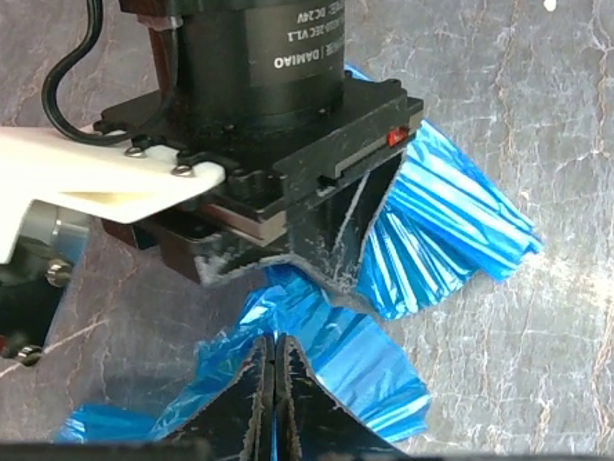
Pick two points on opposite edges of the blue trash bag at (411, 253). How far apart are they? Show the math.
Actual size ~ 7.7 cm
Edge pixels: (367, 297), (488, 179)
Apparent size = sqrt((488 - 367)**2 + (297 - 179)**2) = 169 px
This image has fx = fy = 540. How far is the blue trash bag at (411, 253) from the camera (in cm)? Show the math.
Depth = focal length * actual size / apparent size = 540 * 7.7 / 169 = 24.6 cm
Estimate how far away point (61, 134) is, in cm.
14.7
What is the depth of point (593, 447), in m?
0.259
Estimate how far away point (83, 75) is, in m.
0.282
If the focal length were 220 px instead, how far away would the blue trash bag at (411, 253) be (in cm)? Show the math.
Depth = focal length * actual size / apparent size = 220 * 7.7 / 169 = 10.0 cm
